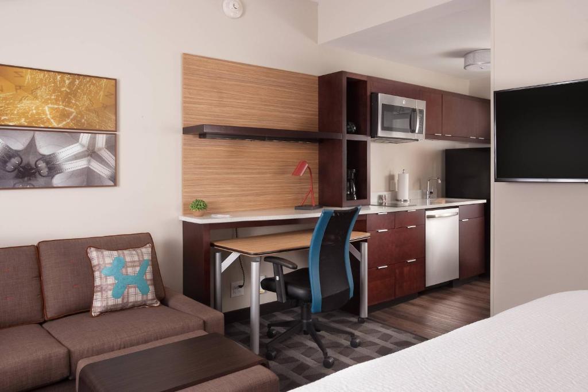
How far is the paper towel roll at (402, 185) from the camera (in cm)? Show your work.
Opposite edges: (402, 169), (402, 201)
Real size ~ 35.1 cm
Apparent size = 201 - 169 = 32 px
Focal length ~ 460 px
Distance from the camera = focal length * real size / apparent size = 460 * 35.1 / 32 = 504.6 cm
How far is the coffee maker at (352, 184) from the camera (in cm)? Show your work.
Opposite edges: (351, 168), (352, 200)
Real size ~ 30.2 cm
Apparent size = sqrt((352 - 351)**2 + (200 - 168)**2) = 32 px
Distance from the camera = focal length * real size / apparent size = 460 * 30.2 / 32 = 434.1 cm
